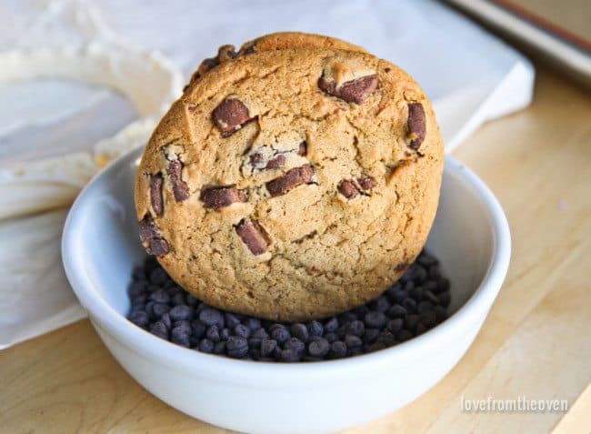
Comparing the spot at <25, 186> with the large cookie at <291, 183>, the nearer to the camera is the large cookie at <291, 183>.
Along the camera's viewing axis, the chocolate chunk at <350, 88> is 32 centimetres out.
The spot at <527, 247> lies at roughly 40 centimetres from the camera.
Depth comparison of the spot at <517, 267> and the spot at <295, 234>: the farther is the spot at <517, 267>.
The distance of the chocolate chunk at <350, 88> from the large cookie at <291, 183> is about 3 centimetres.
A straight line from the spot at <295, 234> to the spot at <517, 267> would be 11 centimetres long.
